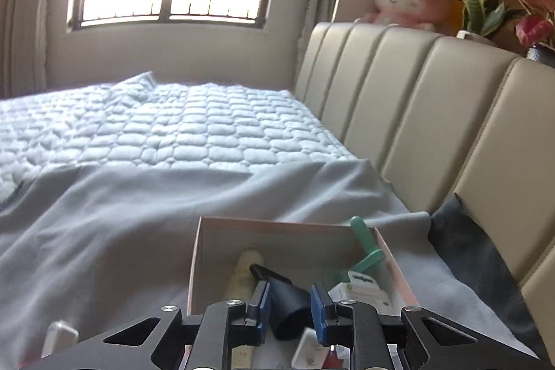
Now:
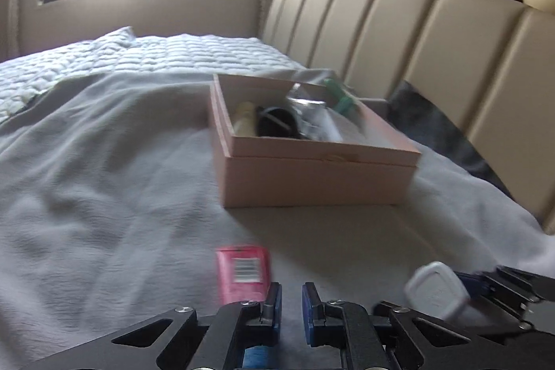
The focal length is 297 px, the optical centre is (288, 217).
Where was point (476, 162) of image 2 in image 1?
[524, 325]
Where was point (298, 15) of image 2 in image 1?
[334, 71]
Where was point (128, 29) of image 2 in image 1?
[149, 74]
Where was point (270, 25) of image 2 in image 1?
[304, 77]
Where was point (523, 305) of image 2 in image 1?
out of view
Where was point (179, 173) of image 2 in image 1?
out of view
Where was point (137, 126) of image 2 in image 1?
[104, 288]
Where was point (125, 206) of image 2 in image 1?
out of view
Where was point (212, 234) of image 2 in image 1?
out of view
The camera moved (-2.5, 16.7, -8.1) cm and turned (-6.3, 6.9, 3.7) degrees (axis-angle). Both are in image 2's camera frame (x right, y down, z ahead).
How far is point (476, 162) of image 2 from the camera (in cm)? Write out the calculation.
Same point in image 1: (524, 325)
Lens distortion: too large to triangulate
Depth by eye ≈ 38.9 cm
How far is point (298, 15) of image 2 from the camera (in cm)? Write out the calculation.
Same point in image 1: (334, 71)
Lens distortion: too large to triangulate
Depth by eye ≈ 86.8 cm
